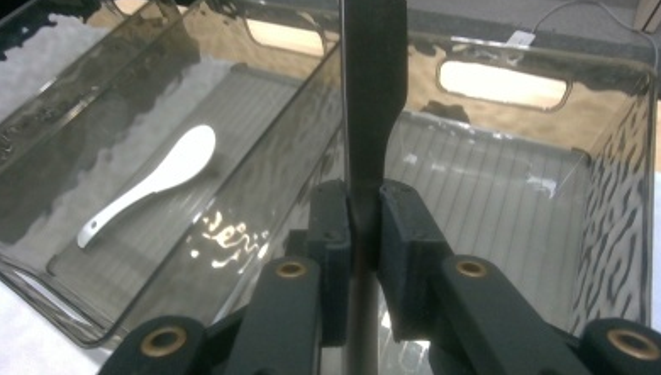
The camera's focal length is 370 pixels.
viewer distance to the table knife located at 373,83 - 0.081 meters
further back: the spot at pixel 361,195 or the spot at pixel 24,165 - The spot at pixel 24,165
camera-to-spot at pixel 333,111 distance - 0.288 meters
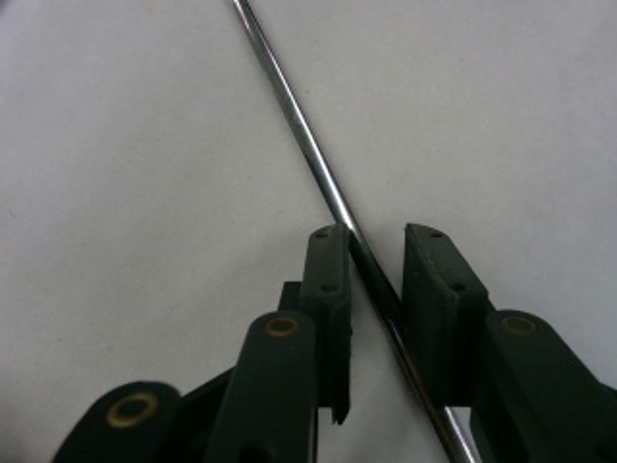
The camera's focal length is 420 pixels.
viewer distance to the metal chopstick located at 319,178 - 0.113 meters
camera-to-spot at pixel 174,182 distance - 0.115 meters
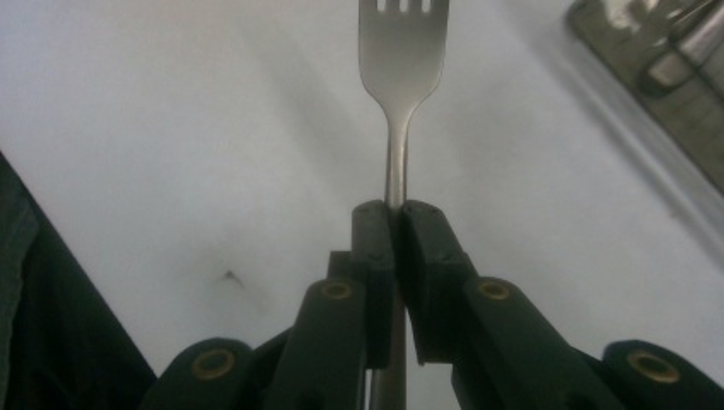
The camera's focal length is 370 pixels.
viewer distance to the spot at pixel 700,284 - 0.168 meters
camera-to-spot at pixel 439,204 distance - 0.164 meters
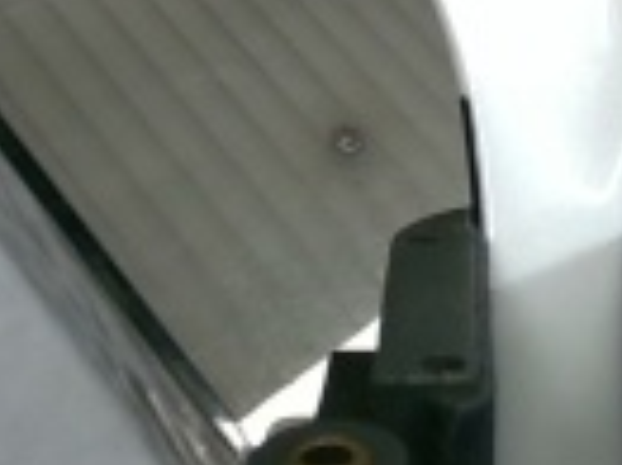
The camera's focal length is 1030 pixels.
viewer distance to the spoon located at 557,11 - 0.086 meters
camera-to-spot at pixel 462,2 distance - 0.088 meters
